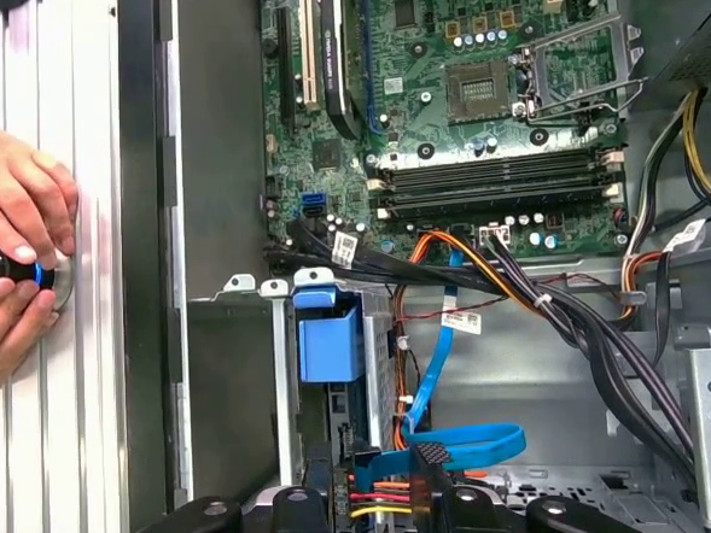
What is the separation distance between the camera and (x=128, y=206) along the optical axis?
20.6cm

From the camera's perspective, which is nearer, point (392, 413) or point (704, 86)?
point (392, 413)

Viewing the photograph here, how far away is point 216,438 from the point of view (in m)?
0.25

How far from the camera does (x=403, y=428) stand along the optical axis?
258 millimetres

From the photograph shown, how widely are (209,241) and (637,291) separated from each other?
248 mm

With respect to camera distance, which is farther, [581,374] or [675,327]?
[581,374]

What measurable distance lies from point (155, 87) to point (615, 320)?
0.28 m

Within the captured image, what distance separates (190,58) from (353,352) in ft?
0.53

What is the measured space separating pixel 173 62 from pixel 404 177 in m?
0.17

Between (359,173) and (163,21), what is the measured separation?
0.17 meters

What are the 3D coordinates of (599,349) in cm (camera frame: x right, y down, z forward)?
(11.6, 3.9, 22.9)

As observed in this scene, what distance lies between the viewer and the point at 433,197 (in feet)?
1.07

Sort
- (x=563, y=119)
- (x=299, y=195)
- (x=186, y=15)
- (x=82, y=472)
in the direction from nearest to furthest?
(x=186, y=15), (x=563, y=119), (x=299, y=195), (x=82, y=472)

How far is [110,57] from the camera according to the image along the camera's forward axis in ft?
1.40

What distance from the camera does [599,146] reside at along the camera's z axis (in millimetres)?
305

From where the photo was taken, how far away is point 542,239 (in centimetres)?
31.7

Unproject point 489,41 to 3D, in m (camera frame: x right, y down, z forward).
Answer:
(0.092, -0.155, 0.334)

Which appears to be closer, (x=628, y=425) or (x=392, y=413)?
(x=628, y=425)

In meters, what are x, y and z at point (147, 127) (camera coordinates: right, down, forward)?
(-0.091, -0.061, 0.208)

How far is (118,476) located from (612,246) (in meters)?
0.42

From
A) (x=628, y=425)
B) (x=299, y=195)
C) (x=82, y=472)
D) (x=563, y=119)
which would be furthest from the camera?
(x=82, y=472)

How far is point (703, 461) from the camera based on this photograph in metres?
0.16

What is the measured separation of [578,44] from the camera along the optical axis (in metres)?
0.32
